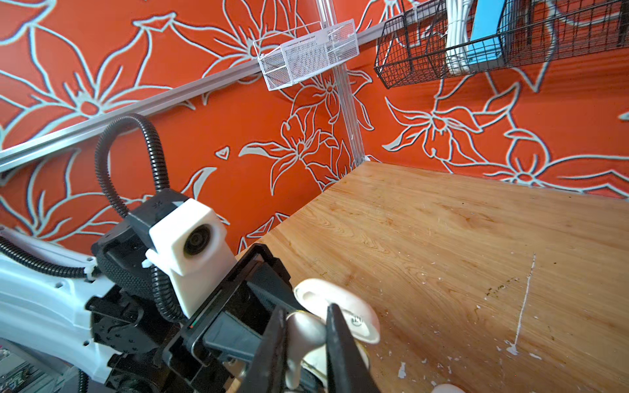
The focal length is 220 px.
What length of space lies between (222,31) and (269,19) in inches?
5.76

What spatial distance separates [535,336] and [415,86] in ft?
1.858

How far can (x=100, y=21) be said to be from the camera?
0.449 m

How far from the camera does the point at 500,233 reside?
42.3 centimetres

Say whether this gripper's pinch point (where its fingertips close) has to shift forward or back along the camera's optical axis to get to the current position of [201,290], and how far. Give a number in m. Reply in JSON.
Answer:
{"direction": "forward", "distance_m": 0.071}

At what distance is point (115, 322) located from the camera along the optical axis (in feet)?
0.754

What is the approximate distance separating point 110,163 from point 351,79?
74.0cm

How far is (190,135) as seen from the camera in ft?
1.894

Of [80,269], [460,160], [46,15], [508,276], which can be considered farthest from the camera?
[460,160]

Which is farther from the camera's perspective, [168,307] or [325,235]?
[325,235]

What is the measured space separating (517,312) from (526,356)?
55mm

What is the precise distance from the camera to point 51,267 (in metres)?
0.236

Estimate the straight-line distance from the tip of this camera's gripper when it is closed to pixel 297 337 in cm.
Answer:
2.0

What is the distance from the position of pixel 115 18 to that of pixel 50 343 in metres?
0.553

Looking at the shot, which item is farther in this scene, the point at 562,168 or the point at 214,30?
the point at 214,30

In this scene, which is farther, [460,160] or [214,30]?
[460,160]

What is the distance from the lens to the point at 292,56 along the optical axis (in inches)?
20.84

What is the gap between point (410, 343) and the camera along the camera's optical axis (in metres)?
0.325

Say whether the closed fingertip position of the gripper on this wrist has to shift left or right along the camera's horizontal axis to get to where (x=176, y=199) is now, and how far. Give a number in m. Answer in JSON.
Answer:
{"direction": "left", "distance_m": 0.082}

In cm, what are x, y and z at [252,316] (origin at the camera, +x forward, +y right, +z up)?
(17.5, -4.3, -9.5)

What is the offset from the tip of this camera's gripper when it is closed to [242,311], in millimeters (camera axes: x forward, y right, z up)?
(74, -48, -37)

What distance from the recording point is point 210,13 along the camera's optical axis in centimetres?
55.3

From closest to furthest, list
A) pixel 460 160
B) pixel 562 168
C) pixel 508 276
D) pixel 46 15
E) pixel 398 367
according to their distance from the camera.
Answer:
pixel 398 367
pixel 508 276
pixel 46 15
pixel 562 168
pixel 460 160

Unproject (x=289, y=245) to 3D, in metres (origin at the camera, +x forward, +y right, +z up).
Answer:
(0.608, -0.048, -0.144)

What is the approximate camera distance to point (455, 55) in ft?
1.255

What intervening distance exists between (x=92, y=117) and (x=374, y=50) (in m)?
0.737

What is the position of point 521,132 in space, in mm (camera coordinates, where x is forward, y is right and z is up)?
(488, 476, 118)
